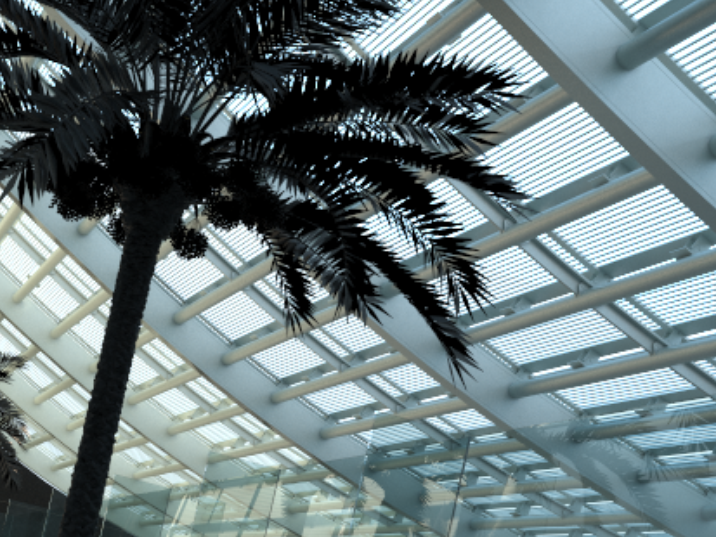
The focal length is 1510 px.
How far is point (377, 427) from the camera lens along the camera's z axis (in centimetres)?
738

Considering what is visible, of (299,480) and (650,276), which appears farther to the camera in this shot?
(650,276)

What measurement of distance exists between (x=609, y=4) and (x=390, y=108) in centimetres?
192

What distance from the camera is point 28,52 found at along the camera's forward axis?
11070 millimetres

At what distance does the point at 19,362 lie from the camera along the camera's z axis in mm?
28337

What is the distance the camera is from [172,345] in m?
22.6

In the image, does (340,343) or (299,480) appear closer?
(299,480)

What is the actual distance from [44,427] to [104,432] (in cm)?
2421

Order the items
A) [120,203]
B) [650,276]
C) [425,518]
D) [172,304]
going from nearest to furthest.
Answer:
[425,518] → [120,203] → [650,276] → [172,304]

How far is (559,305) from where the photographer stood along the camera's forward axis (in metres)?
15.2

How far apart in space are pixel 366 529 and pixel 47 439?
3012 centimetres

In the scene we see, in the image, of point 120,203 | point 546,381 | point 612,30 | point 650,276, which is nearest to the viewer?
point 120,203

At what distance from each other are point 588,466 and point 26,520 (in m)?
12.6

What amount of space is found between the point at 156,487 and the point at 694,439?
759 cm

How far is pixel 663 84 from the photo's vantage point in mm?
11744

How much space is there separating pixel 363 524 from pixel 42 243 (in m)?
18.9

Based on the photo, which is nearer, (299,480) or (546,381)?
(299,480)

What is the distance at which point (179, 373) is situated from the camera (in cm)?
2581

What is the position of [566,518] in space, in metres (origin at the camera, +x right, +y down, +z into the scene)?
(0.87, 1.05, 6.44)

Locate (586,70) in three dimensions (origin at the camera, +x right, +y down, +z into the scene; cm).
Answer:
(159, -136, 1153)

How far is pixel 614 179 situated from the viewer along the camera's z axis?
43.6ft

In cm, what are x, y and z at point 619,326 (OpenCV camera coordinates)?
(246, 59, 1498)

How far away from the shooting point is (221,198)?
10.5 m
